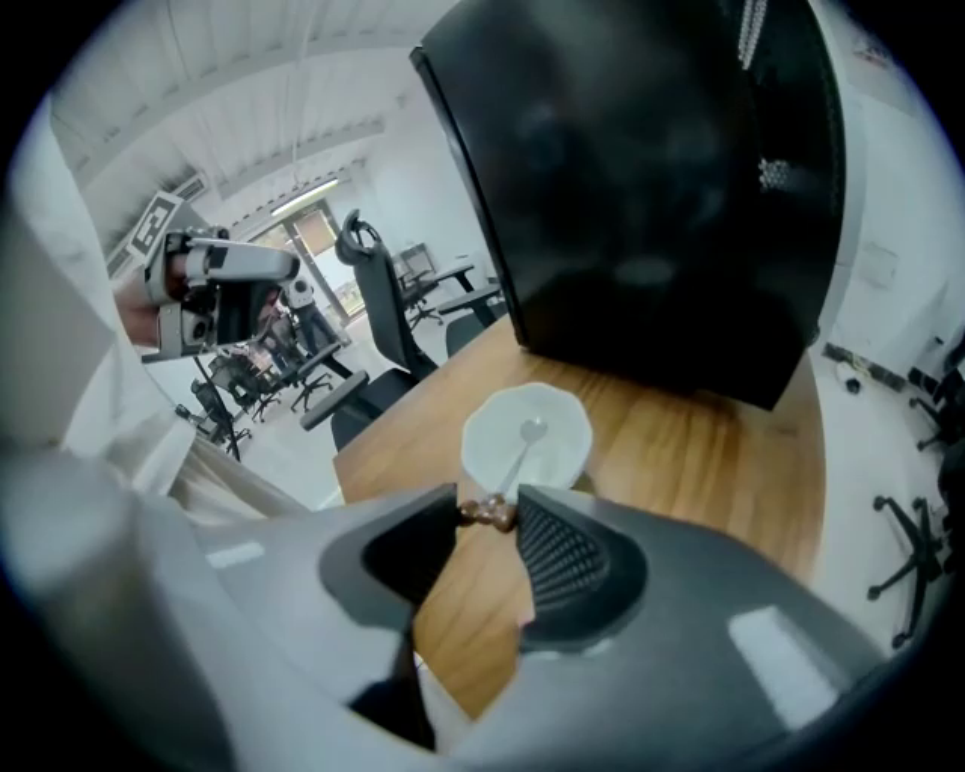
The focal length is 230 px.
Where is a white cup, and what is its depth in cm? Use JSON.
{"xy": [560, 416], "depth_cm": 18.4}
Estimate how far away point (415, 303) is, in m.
2.886
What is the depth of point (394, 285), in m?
0.639
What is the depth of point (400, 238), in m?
3.805
